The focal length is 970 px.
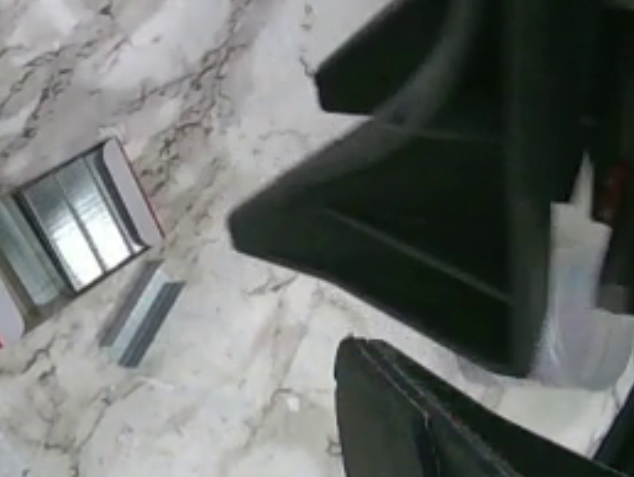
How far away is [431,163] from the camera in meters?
0.195

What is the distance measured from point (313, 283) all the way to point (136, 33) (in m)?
0.118

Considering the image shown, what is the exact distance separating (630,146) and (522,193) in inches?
0.84

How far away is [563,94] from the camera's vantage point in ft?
0.530

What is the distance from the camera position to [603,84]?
0.177 meters

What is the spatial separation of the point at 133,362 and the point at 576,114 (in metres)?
0.190

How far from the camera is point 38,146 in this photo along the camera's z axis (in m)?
0.300

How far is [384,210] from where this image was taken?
0.212 meters

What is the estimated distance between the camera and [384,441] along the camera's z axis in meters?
0.126

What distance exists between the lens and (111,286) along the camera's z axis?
0.315m

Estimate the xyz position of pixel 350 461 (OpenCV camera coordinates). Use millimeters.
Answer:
(5, 33, 147)

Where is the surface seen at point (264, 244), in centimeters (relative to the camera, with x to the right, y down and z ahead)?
(-1.3, 0.1, 23.5)

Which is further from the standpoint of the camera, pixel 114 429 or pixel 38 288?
pixel 114 429

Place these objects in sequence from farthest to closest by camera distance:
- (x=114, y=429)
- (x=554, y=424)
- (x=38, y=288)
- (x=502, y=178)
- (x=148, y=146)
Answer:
1. (x=554, y=424)
2. (x=148, y=146)
3. (x=114, y=429)
4. (x=38, y=288)
5. (x=502, y=178)

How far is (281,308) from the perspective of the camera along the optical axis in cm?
36.7

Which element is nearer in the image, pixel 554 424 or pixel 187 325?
pixel 187 325

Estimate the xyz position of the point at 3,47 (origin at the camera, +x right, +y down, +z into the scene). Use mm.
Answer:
(-99, -61, 295)

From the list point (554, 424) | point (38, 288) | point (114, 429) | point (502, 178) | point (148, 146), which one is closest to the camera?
point (502, 178)

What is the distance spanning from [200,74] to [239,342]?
99 millimetres

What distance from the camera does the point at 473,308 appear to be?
214mm

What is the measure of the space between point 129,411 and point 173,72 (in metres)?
0.120
